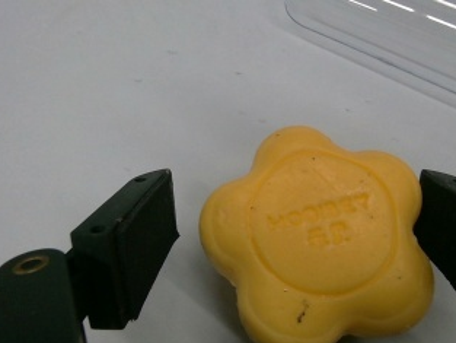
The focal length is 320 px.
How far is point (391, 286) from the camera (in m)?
0.074
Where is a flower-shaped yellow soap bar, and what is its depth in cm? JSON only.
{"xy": [308, 237], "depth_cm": 7.8}
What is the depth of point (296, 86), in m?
0.143
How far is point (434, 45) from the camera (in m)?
0.151
